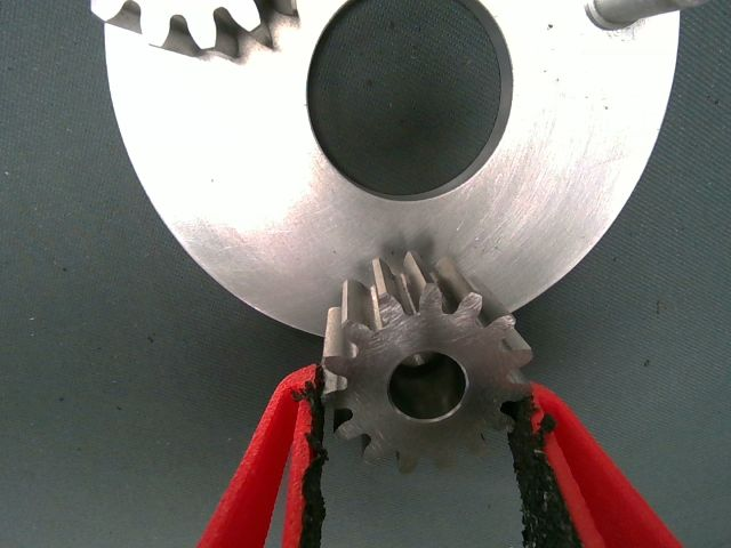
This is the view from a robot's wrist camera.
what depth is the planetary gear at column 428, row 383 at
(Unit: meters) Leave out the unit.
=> 0.092
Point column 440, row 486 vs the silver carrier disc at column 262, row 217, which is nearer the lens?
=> silver carrier disc at column 262, row 217
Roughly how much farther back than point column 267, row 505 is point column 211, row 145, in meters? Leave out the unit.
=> 0.034
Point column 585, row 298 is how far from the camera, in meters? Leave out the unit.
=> 0.144
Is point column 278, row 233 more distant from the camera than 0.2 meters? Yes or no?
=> No.
